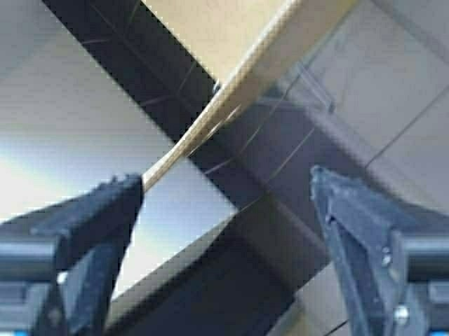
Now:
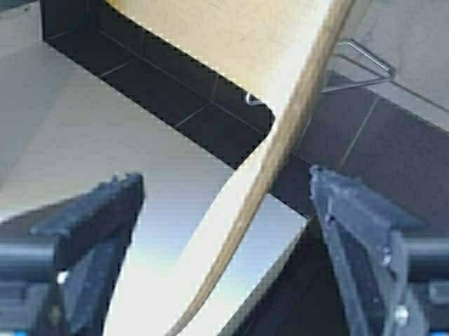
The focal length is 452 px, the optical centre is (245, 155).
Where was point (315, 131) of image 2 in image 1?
[259, 140]
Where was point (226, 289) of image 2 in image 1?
[151, 249]
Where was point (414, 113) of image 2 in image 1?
[343, 143]
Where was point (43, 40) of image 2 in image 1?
out of view
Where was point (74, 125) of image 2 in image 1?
[49, 77]
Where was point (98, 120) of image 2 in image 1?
[71, 80]
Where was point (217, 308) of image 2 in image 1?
[140, 262]
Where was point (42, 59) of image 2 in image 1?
[31, 12]
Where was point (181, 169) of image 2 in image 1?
[136, 141]
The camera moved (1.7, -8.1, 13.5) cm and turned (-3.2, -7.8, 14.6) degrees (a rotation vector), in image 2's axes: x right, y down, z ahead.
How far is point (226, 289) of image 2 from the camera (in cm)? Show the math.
Same point in image 1: (151, 249)
Lens distortion: small
With the camera's turn undone = (151, 249) rotated by (3.2, 7.8, -14.6) degrees = (237, 234)
Shift in y = 234 − 289 = -55 px
Pixels from centre = 234 − 155 = 79 px
Depth = (focal length × move down − pixels from centre × move ahead) / shift = (452 × (-8.1) − 79 × 13.5) / (-55) = (-3661.2 − 1066.5) / (-55) = -4727.7 / (-55) = 86.0 cm
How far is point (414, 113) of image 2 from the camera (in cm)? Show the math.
Same point in image 1: (343, 143)
Lens distortion: small
With the camera's turn undone = (343, 143) rotated by (3.2, 7.8, -14.6) degrees = (400, 83)
Shift in y = 83 − 113 = -30 px
Pixels from centre = 83 − 155 = -72 px
Depth = (focal length × move down − pixels from centre × move ahead) / shift = (452 × (-8.1) − (-72) × 13.5) / (-30) = (-3661.2 − (-972)) / (-30) = -2689.2 / (-30) = 89.6 cm
